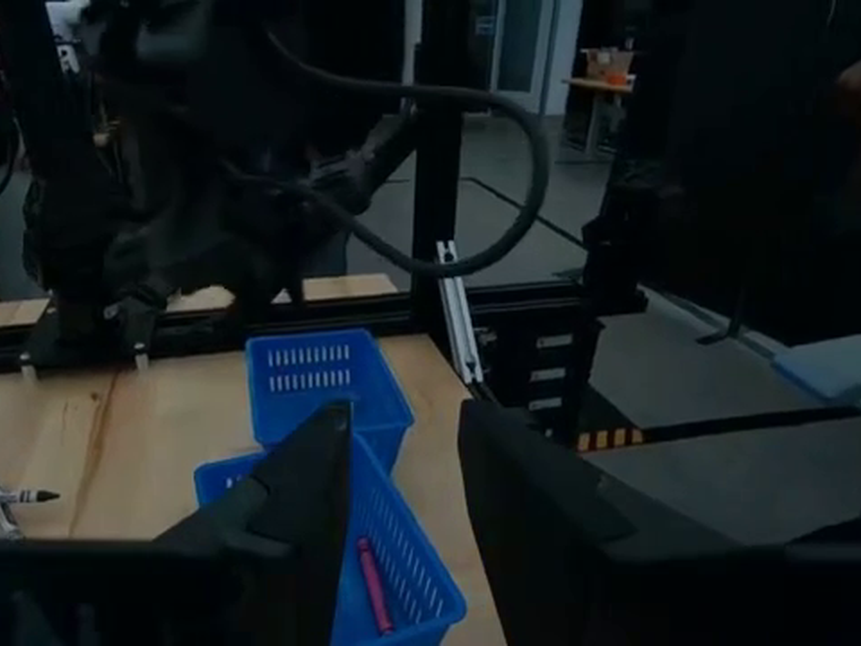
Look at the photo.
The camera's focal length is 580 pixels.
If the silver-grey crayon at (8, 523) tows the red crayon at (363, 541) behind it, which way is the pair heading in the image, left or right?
left
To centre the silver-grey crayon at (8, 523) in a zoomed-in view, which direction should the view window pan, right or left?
left
